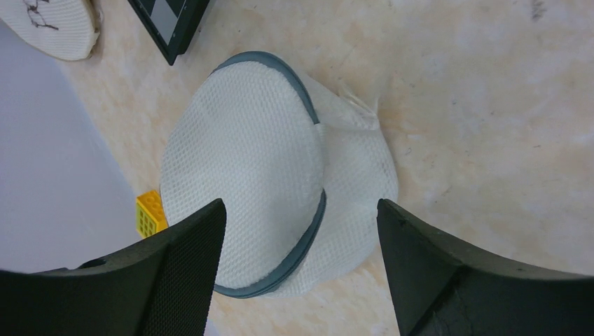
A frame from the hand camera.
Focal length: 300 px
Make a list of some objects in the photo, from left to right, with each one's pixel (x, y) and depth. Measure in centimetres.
white round cloth: [68, 30]; 42.1 cm
yellow plastic block: [150, 220]; 49.3 cm
black framed object: [172, 24]; 30.0 cm
white cloth bowl cover: [300, 176]; 16.9 cm

